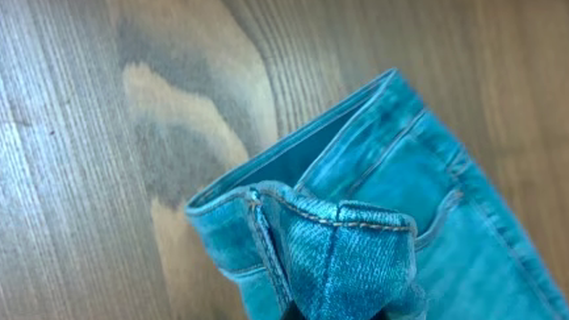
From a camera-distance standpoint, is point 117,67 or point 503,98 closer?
point 117,67

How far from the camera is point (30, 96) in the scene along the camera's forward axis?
30.5 cm

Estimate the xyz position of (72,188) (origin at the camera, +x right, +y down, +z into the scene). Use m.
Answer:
(-0.139, 0.020, 0.303)

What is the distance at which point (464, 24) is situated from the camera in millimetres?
345

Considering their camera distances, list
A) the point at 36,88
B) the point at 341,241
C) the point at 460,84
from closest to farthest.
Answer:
the point at 341,241 < the point at 36,88 < the point at 460,84

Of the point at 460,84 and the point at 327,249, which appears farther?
the point at 460,84

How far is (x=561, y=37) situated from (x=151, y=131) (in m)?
0.354

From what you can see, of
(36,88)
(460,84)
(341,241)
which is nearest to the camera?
(341,241)

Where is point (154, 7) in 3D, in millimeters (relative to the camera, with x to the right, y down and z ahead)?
(-91, -108, 318)

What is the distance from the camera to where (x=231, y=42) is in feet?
1.055

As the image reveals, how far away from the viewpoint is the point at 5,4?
308 millimetres

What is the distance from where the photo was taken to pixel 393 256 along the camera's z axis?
0.080 metres

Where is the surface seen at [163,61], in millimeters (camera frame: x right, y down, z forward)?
(-84, -69, 315)

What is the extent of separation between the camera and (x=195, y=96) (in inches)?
12.43

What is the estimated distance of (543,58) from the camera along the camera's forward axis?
0.350m

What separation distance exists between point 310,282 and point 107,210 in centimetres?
25.6

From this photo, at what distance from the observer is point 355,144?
31.9 cm

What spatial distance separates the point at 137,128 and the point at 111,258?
90mm

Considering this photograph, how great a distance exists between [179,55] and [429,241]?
230mm

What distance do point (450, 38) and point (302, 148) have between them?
15.6 cm

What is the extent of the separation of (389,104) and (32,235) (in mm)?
263

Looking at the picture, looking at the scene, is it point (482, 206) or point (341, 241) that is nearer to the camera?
point (341, 241)

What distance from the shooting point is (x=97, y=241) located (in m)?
0.302
